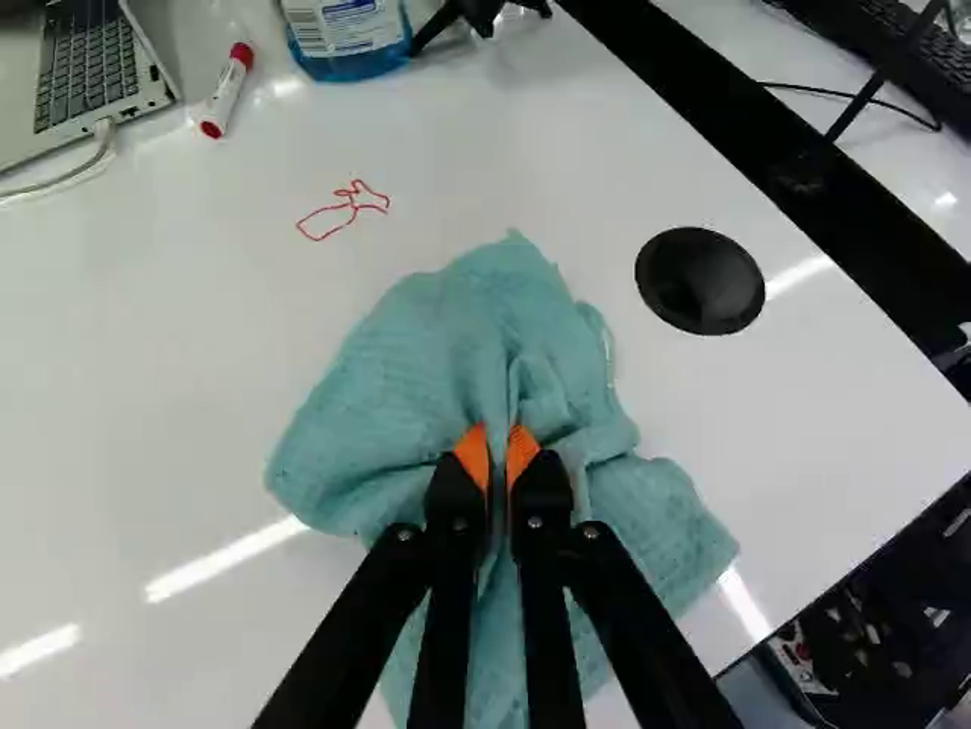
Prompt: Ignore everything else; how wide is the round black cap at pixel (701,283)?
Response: The round black cap at pixel (701,283) has a width of 0.090 meters.

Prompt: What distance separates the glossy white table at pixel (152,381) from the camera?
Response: Judging by eye, the glossy white table at pixel (152,381) is 0.228 meters from the camera.

